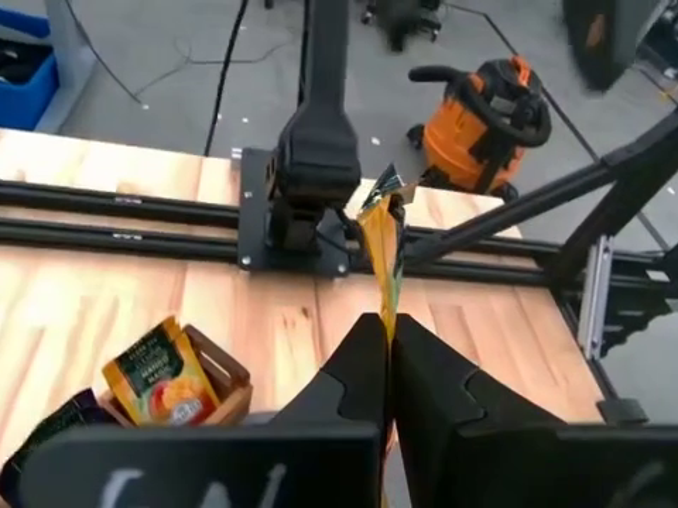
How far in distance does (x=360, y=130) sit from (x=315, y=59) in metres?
2.076

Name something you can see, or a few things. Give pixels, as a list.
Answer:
- yellow tea packet (383, 246)

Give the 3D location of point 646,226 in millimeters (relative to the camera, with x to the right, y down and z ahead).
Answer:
(1752, -157, 2560)

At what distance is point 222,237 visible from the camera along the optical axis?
0.523 m

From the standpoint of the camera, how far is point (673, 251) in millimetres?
691

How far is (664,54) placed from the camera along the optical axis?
4.467 metres

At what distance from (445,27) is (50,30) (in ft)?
10.240

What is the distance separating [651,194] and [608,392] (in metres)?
0.232

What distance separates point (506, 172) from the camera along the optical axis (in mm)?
2139

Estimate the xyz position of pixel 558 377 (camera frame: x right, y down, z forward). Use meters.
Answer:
(0.255, 0.143, 0.522)

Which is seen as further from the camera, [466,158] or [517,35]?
[517,35]

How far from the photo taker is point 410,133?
2.477 m

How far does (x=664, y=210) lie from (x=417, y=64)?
6.041 feet

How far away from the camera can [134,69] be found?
2232 millimetres

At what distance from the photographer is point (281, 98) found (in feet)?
7.954

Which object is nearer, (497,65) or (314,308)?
(314,308)

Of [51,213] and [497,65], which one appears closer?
[51,213]

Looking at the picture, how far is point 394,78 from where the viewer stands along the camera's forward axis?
3021mm
